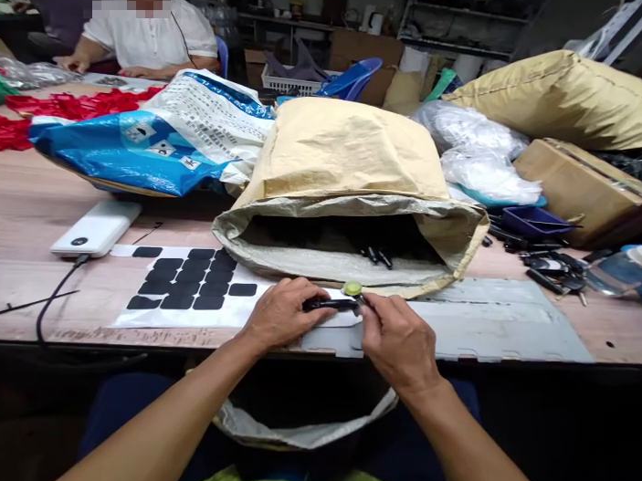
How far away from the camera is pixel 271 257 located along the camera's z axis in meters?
0.522

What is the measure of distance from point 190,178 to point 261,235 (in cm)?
18.5

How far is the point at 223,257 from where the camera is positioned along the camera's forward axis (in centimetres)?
51.9

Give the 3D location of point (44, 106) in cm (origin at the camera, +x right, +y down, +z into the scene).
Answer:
(-77.2, -50.4, 82.4)

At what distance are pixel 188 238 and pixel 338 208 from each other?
0.284 m

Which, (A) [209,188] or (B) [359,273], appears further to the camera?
(A) [209,188]

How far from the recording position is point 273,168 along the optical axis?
505mm

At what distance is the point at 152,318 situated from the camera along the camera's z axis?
1.432ft

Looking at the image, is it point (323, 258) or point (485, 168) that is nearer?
point (323, 258)

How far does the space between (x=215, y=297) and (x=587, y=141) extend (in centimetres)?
117.3

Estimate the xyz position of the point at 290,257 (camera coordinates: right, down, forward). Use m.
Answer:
(-0.052, 0.038, 0.531)

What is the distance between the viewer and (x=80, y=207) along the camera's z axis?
22.65 inches

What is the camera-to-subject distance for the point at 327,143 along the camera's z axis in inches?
20.80

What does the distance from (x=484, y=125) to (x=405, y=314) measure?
0.799 metres

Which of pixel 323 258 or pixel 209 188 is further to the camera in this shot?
pixel 209 188

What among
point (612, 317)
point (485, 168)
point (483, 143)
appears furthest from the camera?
point (483, 143)

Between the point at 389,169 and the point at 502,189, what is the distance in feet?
1.183

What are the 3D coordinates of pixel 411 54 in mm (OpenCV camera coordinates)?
(1035, -2842, 2901)

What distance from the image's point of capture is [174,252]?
520 mm

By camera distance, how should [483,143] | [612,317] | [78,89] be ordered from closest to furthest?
[612,317] → [483,143] → [78,89]

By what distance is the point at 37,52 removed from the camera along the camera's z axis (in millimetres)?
1593

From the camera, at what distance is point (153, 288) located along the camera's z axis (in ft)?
1.544

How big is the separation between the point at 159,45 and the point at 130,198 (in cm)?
116.1
